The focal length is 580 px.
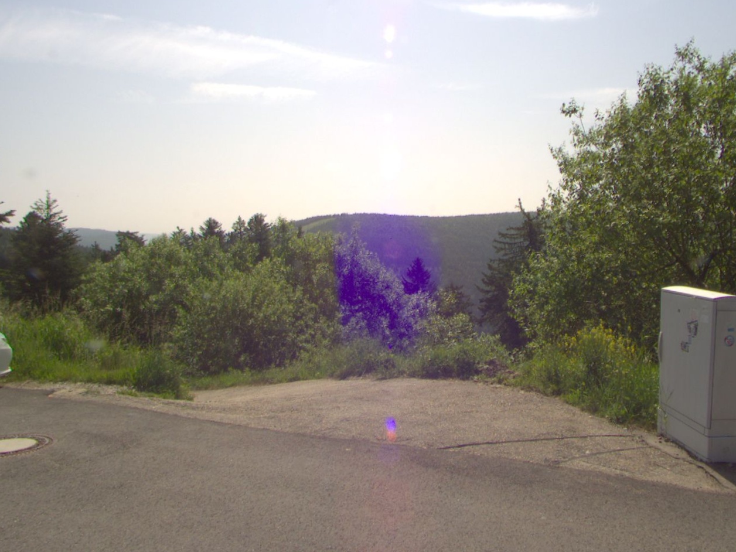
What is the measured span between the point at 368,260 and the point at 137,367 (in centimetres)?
1137

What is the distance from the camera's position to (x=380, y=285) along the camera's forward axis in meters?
19.7

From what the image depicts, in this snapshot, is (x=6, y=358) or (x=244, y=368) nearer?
(x=6, y=358)

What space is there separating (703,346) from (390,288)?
1558 centimetres

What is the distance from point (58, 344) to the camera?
9535mm

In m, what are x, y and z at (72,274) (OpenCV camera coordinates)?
(-14.99, -0.10, 29.75)

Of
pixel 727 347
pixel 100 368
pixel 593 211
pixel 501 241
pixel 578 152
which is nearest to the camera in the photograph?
pixel 727 347

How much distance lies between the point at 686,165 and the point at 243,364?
10.6 meters

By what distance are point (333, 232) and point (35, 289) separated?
16981 mm

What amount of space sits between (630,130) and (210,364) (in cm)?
1081

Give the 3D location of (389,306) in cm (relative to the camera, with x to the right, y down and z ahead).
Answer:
(76, 95, 1918)

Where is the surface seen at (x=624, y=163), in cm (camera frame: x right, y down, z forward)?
(429, -180, 941)

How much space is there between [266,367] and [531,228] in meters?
49.0

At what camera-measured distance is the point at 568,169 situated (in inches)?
469

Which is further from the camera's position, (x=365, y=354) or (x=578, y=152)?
(x=578, y=152)

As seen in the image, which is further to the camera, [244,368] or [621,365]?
[244,368]

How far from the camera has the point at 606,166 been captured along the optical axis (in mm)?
10891

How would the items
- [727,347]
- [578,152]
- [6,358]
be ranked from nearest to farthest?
[727,347] → [6,358] → [578,152]

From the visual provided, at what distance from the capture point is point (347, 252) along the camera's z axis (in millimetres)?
18781

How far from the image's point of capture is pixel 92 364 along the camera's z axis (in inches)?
356

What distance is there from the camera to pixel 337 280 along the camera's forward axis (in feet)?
62.6

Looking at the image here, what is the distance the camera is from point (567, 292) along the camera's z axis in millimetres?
11563

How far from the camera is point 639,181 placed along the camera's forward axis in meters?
9.87
